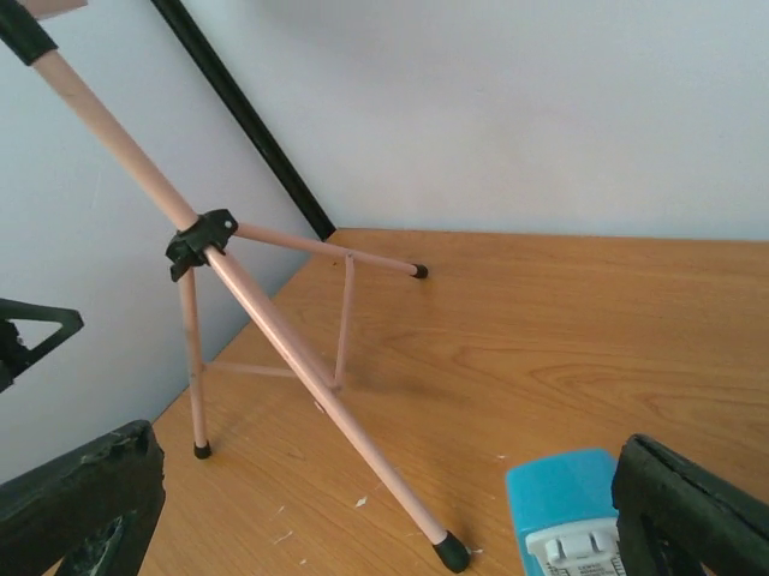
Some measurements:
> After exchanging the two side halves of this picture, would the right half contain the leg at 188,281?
Yes.
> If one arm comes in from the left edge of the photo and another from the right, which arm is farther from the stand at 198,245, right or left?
Right.
